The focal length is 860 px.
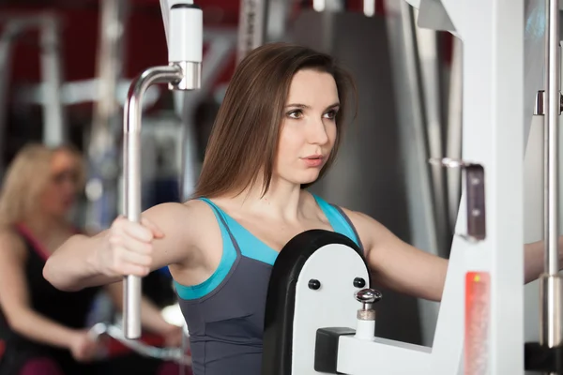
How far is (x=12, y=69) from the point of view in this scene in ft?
23.5

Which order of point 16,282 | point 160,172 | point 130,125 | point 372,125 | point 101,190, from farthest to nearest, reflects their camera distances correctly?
point 160,172 > point 101,190 > point 16,282 > point 372,125 > point 130,125

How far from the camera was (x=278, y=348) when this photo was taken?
1487mm

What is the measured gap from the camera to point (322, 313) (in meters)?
1.53

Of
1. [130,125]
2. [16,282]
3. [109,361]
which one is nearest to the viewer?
[130,125]

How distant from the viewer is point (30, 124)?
691 centimetres

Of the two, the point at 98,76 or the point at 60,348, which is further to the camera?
the point at 98,76

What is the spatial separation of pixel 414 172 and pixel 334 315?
111 centimetres

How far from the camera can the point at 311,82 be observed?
5.40 ft

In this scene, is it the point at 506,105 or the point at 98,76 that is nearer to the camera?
the point at 506,105

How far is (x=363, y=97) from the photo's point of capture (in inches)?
99.5

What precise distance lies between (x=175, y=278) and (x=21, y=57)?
6.11 metres

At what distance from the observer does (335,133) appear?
1.71m

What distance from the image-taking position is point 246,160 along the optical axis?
64.7 inches

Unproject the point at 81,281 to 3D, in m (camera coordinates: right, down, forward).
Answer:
(-0.34, 0.16, 1.45)

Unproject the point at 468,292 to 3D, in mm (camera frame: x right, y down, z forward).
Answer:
(274, 155, 1262)

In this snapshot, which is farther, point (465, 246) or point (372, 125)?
point (372, 125)

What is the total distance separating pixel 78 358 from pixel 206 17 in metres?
3.45

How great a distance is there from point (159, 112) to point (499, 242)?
5545mm

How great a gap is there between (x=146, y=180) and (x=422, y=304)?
357 cm

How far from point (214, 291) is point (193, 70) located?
442 millimetres

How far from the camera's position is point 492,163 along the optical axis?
1.23 metres

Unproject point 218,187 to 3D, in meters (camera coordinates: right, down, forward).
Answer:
(-0.12, 0.00, 1.67)
